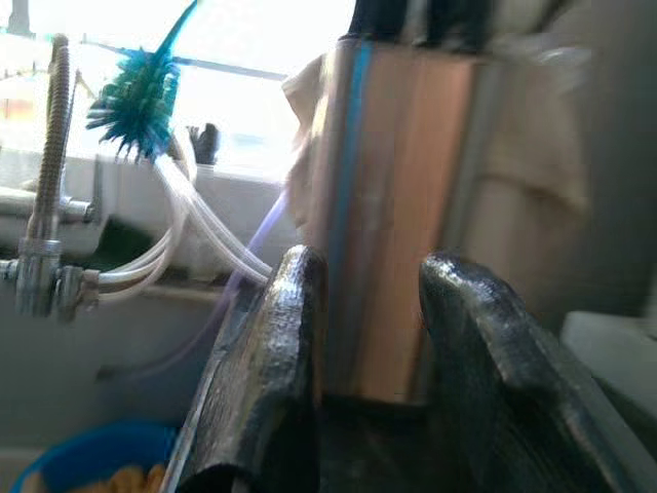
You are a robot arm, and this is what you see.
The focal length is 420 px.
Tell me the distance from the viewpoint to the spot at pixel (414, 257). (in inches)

10.3

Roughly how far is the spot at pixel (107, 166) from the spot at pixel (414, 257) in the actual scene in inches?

14.1

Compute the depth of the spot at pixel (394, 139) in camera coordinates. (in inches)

9.8

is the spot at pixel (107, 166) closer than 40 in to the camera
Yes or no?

yes

